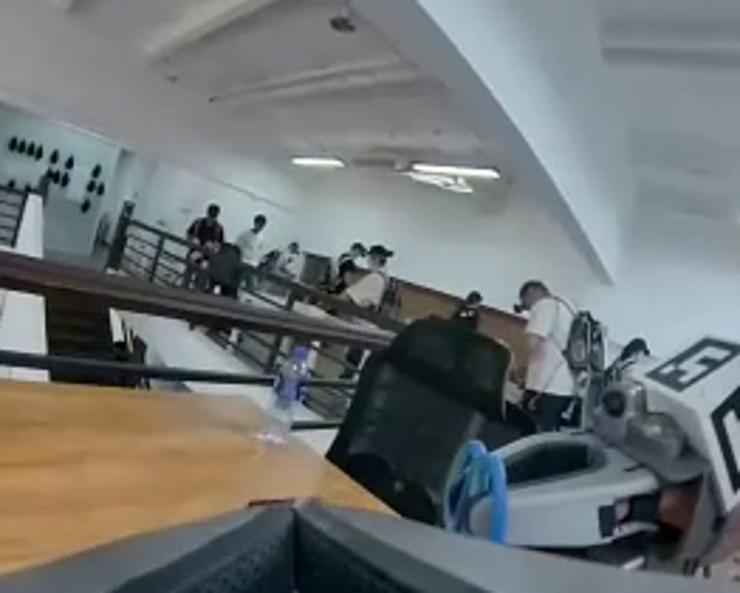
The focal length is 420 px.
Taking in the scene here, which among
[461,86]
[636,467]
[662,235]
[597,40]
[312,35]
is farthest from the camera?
[662,235]

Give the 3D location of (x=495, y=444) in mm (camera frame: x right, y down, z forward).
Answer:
(301, 345, 971)

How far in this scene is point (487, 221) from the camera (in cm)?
580.7

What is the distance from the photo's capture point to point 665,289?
488.1 centimetres

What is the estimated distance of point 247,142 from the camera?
253.32 inches

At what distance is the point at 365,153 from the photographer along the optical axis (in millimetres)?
6042

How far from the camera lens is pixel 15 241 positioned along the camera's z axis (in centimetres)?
438.7

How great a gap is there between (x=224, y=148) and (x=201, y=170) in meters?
0.525

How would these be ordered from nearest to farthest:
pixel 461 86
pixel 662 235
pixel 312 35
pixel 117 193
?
pixel 461 86, pixel 312 35, pixel 662 235, pixel 117 193

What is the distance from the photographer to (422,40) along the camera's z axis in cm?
159.5

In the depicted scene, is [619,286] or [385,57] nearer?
[385,57]

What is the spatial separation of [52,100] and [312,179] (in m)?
4.110

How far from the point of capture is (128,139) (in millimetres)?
5192

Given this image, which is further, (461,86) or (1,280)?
(461,86)

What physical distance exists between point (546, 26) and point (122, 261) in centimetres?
583.5

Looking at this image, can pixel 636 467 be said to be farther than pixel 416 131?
No

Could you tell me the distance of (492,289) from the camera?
5656mm

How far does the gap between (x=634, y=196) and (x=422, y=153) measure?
277.7 centimetres

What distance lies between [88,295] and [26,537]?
633 mm

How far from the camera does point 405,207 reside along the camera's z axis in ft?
20.676

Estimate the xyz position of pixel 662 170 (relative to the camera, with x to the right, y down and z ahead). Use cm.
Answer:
(342.7, -144.2, 452.2)

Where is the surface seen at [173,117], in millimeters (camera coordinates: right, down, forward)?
(-2826, -2701, 5585)

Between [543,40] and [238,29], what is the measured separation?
3.519 m
